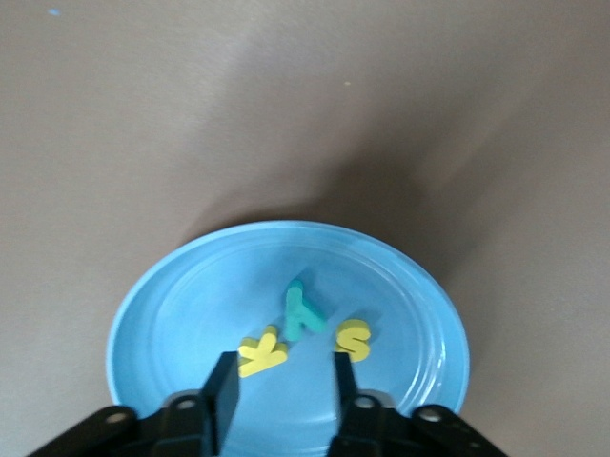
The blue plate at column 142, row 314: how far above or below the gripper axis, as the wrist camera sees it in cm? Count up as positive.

1.6

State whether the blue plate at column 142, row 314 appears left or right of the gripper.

left

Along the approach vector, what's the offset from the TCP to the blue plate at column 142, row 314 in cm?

3.3

